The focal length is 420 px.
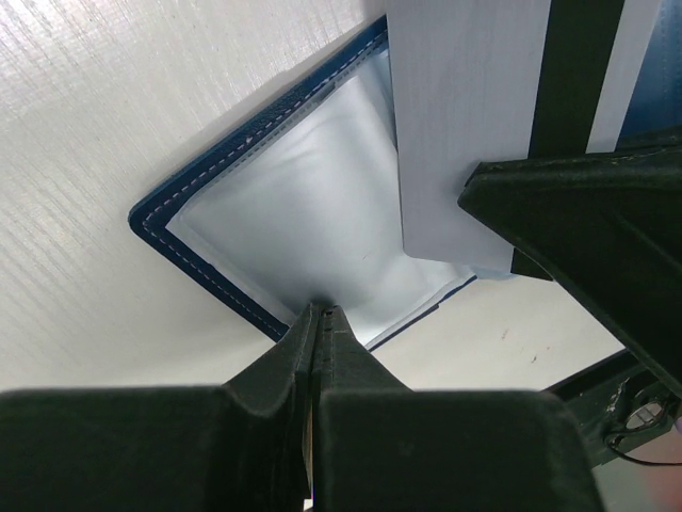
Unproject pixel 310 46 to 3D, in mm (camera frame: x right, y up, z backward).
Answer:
(-8, 53, -103)

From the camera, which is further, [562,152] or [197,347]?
[197,347]

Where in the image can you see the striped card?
(469,129)

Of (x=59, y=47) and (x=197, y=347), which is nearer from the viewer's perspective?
(x=59, y=47)

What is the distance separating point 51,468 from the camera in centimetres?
3.0

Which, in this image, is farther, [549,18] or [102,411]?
[549,18]

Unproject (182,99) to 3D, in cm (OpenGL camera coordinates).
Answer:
(-3.9, 3.9, -10.1)

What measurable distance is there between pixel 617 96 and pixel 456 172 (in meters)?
0.043

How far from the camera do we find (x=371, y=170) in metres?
0.126

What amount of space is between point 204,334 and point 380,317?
0.216 ft

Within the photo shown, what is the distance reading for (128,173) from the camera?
0.349 ft

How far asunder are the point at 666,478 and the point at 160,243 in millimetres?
509

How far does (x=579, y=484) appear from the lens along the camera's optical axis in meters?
0.030

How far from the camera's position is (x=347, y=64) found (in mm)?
108

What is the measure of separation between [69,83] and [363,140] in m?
0.072

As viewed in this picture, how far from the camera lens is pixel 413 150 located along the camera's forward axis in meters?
0.123

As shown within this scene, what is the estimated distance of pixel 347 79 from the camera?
109 millimetres

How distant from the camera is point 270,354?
97mm
